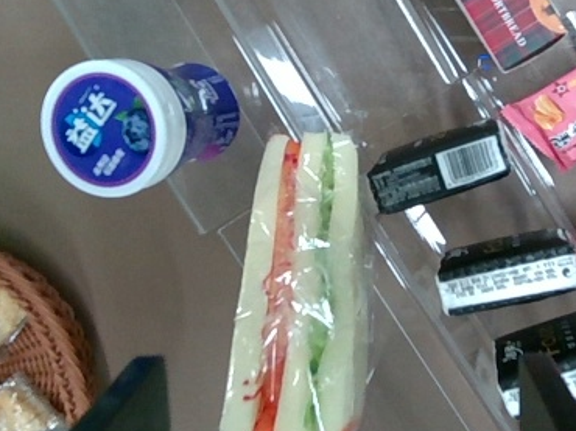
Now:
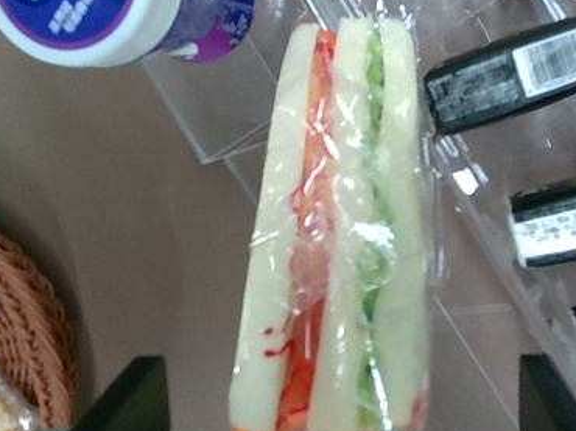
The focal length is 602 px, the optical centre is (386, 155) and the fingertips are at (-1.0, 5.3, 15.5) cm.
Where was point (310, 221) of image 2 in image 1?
[276, 302]
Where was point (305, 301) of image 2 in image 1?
[271, 361]
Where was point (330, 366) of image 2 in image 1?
[287, 405]
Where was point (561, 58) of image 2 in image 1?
[471, 160]
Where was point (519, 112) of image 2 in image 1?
[444, 197]
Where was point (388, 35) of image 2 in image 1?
[338, 149]
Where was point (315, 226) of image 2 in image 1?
[279, 306]
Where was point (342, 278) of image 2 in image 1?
[297, 345]
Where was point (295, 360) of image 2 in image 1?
[264, 401]
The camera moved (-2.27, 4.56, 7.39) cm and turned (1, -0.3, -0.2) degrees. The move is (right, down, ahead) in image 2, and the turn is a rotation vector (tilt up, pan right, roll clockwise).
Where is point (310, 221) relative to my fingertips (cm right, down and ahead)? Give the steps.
Same point in image 1: (276, 302)
Lens distortion: small
Corrected for the turn = (276, 302) rotated by (-1, 0.3, 0.2) degrees = (278, 313)
Parallax in y = 313 − 221 = 92 px
Pixels from centre = 313 − 155 = 158 px
Depth = (focal length × move down − pixels from centre × move ahead) / parallax = (602 × 4.56 − 158 × 7.39) / 92 = (2745.12 − 1167.62) / 92 = 1577.5 / 92 = 17.1 cm
Right of the camera = (x − centre x) × depth / focal length = (310 − 386) × 17.1 / 602 = -2.2 cm
Down from the camera = (y − centre y) × depth / focal length = (221 − 155) × 17.1 / 602 = 1.9 cm
From the fingertips = (right, down, depth) − fingertips = (-2.2, 1.9, 17.1) − (-1.0, 5.3, 15.5) = (-1.2, -3.4, 1.6) cm
Between the fingers? no
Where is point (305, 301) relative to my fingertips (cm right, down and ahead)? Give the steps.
Same point in image 1: (271, 361)
Lens distortion: small
Corrected for the turn = (271, 361) rotated by (-1, 0.3, 0.2) degrees = (273, 372)
Parallax in y = 372 − 301 = 71 px
Pixels from centre = 372 − 155 = 217 px
Depth = (focal length × move down − pixels from centre × move ahead) / parallax = (602 × 4.56 − 217 × 7.39) / 71 = (2745.12 − 1603.63) / 71 = 1141.49 / 71 = 16.1 cm
Right of the camera = (x − centre x) × depth / focal length = (305 − 386) × 16.1 / 602 = -2.2 cm
Down from the camera = (y − centre y) × depth / focal length = (301 − 155) × 16.1 / 602 = 3.9 cm
From the fingertips = (right, down, depth) − fingertips = (-2.2, 3.9, 16.1) − (-1.0, 5.3, 15.5) = (-1.2, -1.4, 0.6) cm
Between the fingers? maybe
